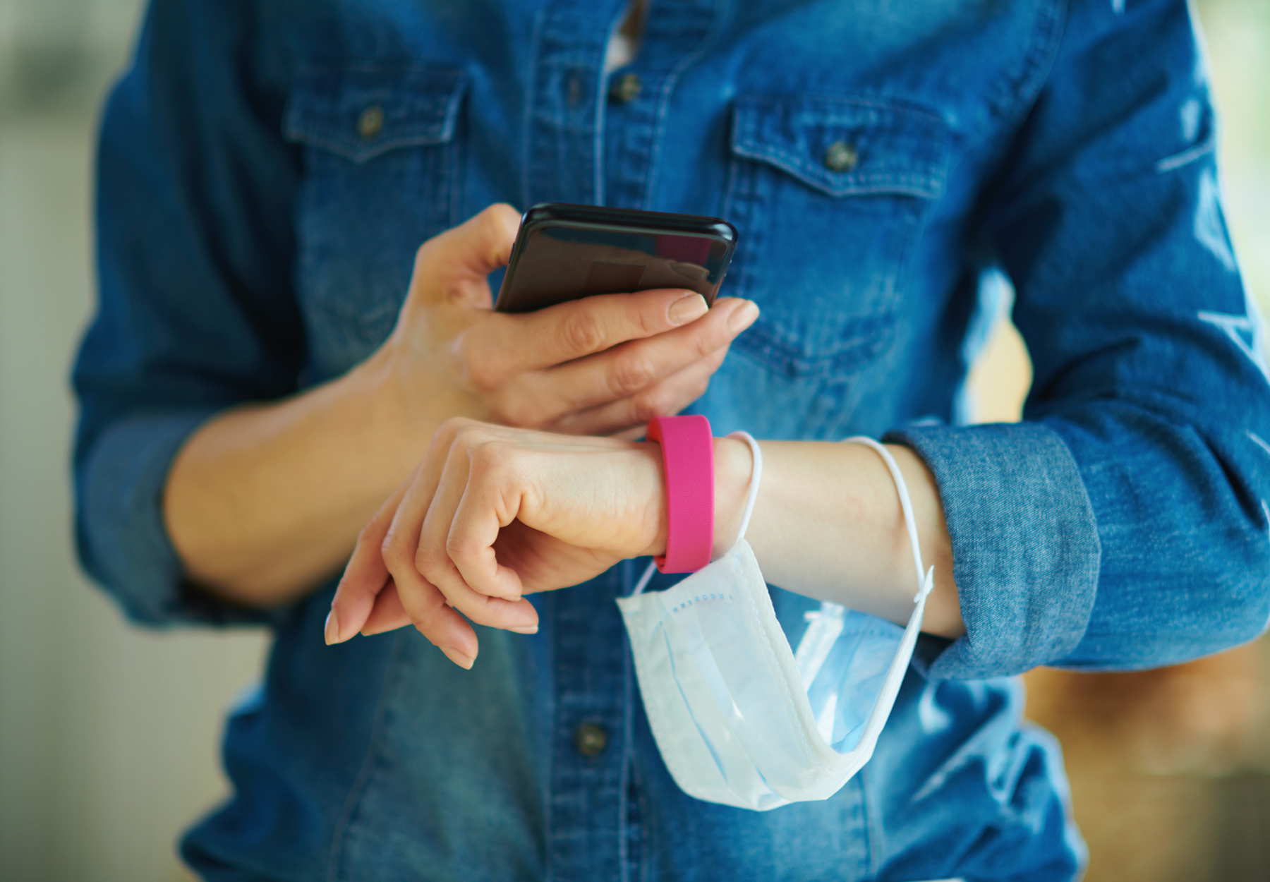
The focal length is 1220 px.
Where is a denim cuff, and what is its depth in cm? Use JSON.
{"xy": [1011, 542], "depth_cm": 41.6}
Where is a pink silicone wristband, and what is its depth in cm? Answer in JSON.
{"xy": [686, 491], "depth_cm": 38.9}
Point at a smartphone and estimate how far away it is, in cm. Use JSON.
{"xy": [611, 255], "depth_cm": 38.2}
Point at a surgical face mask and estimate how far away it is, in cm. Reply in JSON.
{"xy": [765, 683], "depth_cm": 40.0}
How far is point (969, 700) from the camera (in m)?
0.53
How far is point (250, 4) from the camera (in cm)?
56.6
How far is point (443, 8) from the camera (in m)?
0.52
